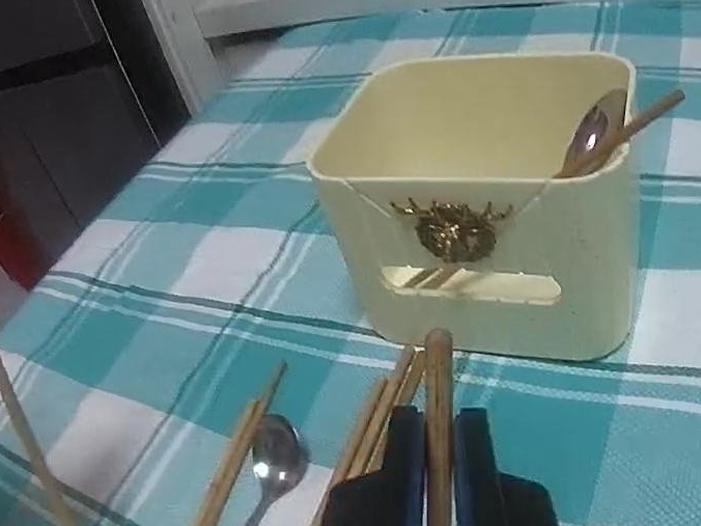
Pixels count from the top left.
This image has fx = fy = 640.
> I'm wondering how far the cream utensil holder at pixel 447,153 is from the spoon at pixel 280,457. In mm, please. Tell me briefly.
Estimated: 218 millimetres.
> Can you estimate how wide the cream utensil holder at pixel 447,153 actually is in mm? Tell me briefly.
Approximately 154 millimetres.
